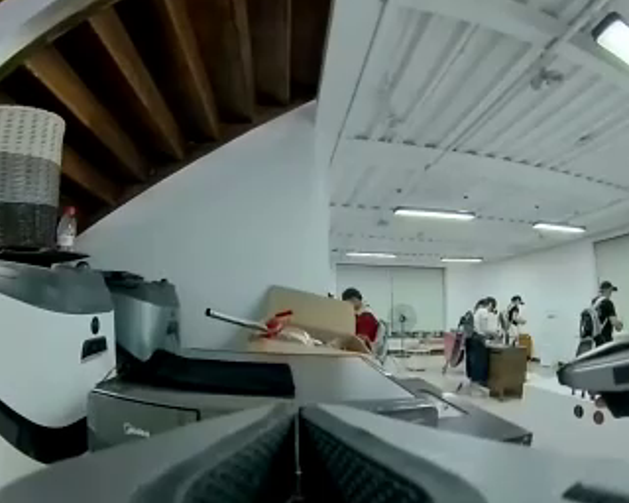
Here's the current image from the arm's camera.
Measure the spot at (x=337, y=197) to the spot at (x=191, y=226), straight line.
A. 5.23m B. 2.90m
B
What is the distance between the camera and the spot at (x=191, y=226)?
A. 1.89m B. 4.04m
A
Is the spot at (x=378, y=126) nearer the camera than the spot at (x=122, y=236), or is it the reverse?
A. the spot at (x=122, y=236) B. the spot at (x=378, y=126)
A
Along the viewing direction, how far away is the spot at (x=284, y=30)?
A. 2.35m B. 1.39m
B
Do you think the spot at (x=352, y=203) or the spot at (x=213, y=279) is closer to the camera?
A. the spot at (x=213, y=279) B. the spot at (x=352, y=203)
A
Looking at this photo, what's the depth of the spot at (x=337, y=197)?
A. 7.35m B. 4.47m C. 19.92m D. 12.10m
B
